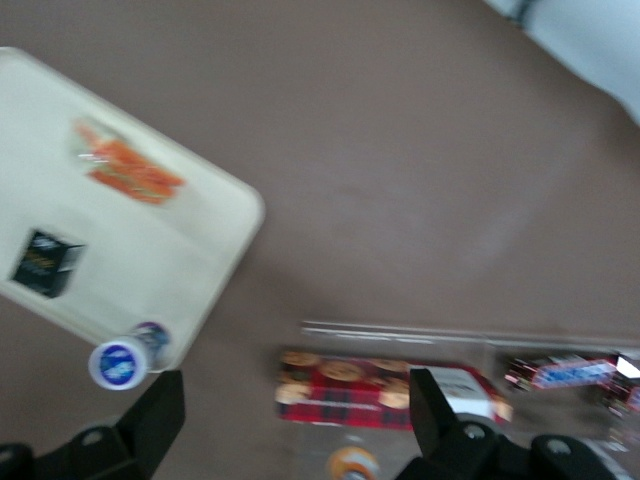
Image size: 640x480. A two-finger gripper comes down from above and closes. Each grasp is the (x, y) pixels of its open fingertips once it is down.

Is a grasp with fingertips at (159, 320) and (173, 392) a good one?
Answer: No

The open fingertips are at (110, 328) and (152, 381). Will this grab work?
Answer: Yes

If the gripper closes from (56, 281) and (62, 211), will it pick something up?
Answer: No

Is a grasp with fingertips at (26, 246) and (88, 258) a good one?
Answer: Yes

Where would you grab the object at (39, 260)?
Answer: [[23, 239], [85, 274]]

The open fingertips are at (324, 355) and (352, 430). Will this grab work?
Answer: Yes

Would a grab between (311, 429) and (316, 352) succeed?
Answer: Yes

